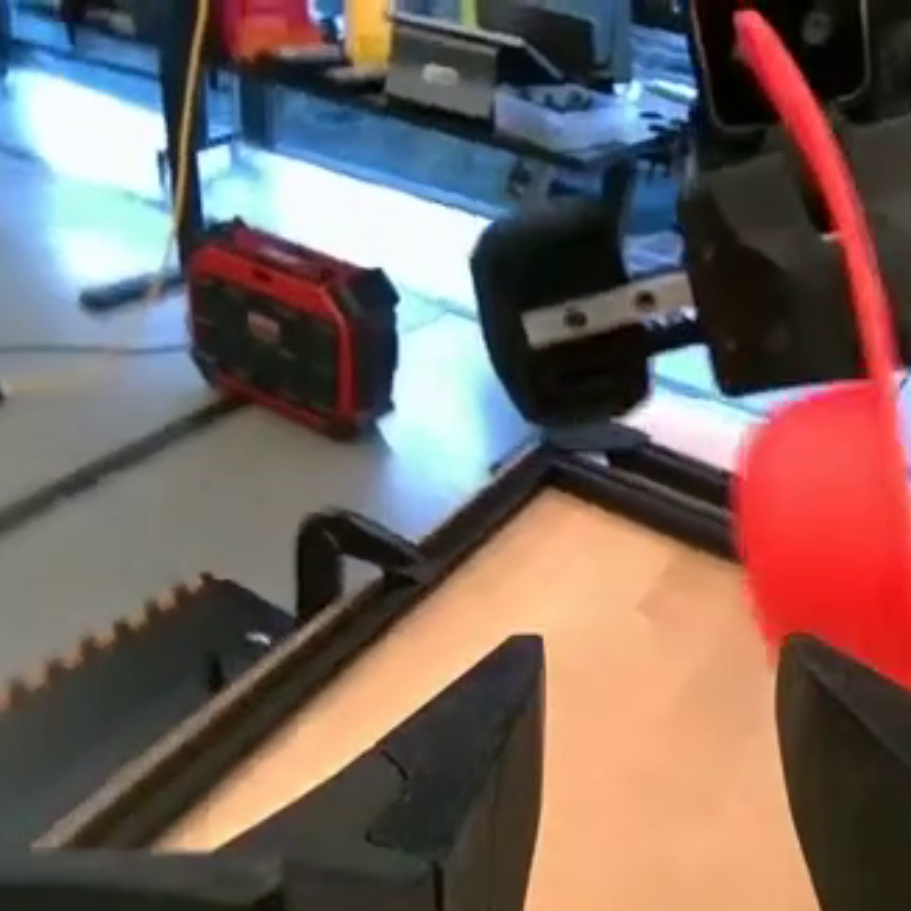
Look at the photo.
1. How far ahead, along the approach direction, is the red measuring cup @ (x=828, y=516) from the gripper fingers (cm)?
That'd be 4.7 centimeters.
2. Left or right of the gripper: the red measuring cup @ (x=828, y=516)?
For the red measuring cup @ (x=828, y=516), it's right.
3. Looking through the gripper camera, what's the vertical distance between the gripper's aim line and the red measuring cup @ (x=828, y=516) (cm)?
Jog 0.2 centimeters up.
